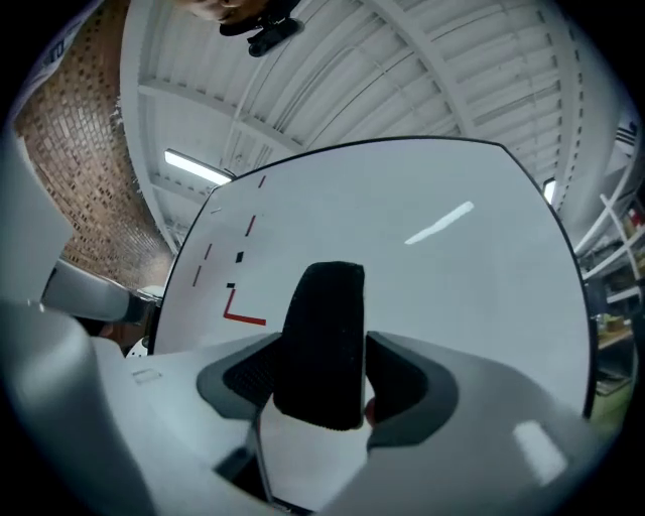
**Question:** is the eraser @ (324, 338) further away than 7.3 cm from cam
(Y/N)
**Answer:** Y

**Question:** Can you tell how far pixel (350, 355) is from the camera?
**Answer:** Around 8.3 cm

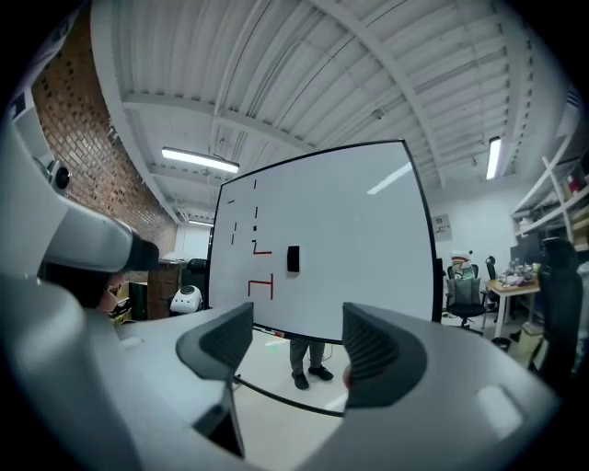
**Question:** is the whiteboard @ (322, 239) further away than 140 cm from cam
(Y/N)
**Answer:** N

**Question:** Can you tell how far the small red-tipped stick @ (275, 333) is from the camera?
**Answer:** Around 55.0 cm

